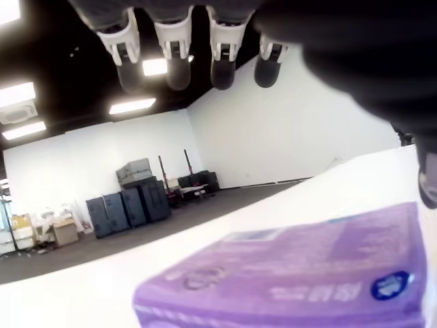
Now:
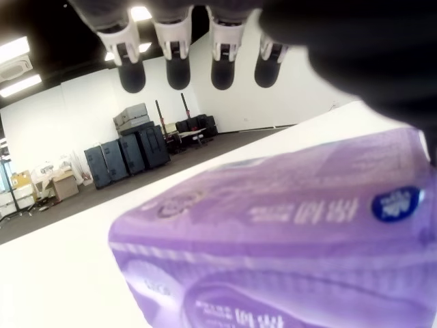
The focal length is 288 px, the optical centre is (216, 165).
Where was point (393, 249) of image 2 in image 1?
[385, 318]
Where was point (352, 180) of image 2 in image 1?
[356, 263]
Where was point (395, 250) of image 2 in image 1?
[386, 318]
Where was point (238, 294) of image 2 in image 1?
out of view
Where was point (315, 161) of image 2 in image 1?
[324, 242]
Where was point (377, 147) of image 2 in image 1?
[378, 227]
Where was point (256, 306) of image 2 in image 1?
out of view
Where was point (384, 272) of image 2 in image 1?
out of view
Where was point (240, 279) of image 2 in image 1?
out of view
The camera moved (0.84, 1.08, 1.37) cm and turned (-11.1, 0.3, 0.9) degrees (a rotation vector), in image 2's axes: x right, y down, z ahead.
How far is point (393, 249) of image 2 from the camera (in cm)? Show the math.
In image 1: (385, 318)
Lens distortion: too large to triangulate
Estimated depth ~ 4.4 cm
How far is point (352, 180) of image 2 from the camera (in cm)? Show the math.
In image 1: (356, 263)
Lens distortion: too large to triangulate
Estimated depth ~ 6.7 cm
